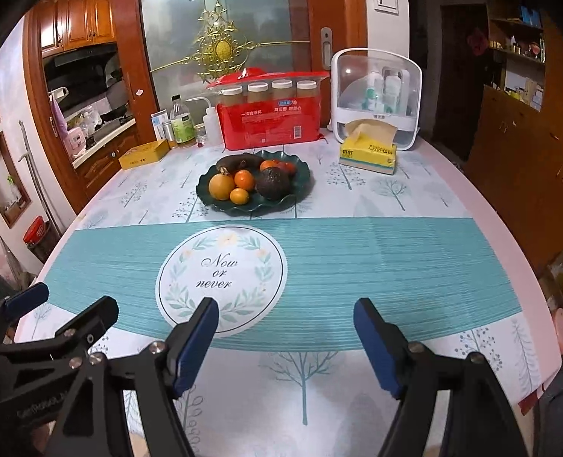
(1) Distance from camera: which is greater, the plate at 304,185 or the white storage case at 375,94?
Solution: The white storage case lies farther out.
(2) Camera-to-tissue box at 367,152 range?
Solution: It's about 48.4 cm away.
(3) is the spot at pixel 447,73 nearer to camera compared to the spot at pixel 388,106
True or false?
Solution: false
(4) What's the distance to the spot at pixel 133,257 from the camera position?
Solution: Roughly 35.9 cm from the viewpoint.
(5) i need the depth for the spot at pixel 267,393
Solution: About 19.6 cm.
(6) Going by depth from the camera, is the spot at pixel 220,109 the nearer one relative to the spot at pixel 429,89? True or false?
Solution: true
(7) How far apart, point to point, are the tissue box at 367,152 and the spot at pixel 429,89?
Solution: I get 302.3 cm.
